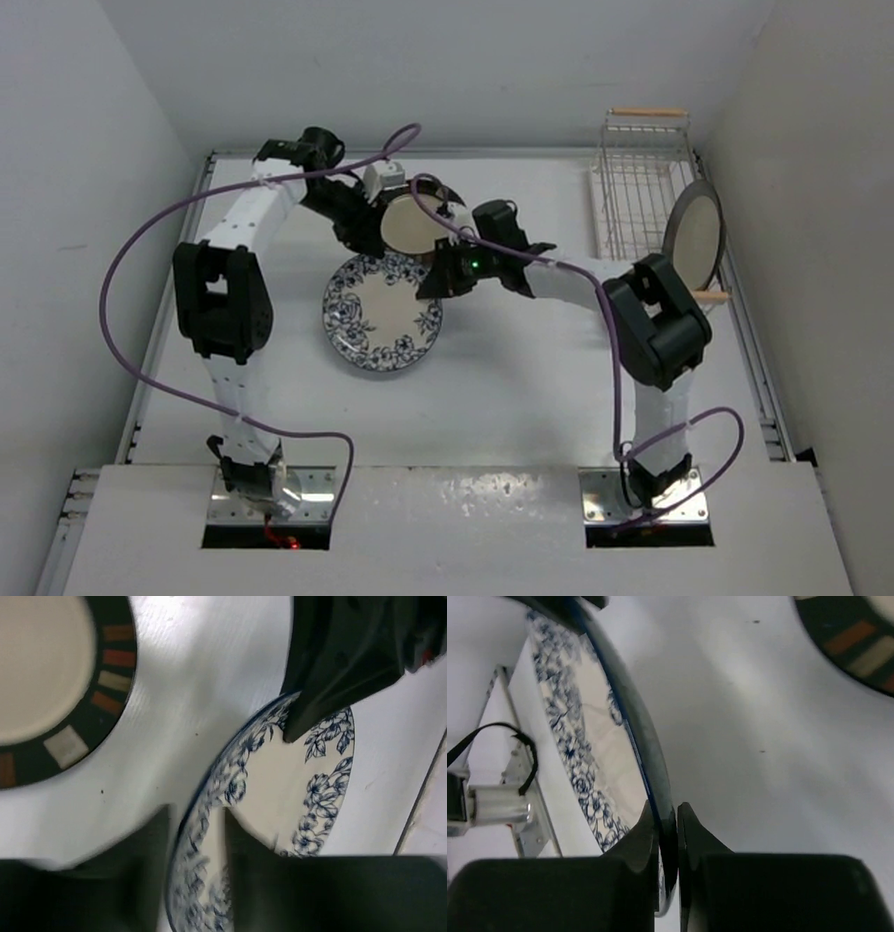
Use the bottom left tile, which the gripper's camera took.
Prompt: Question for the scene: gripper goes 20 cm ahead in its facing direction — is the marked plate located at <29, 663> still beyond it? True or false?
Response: False

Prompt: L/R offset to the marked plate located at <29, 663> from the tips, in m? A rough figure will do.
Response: Left: 0.13 m

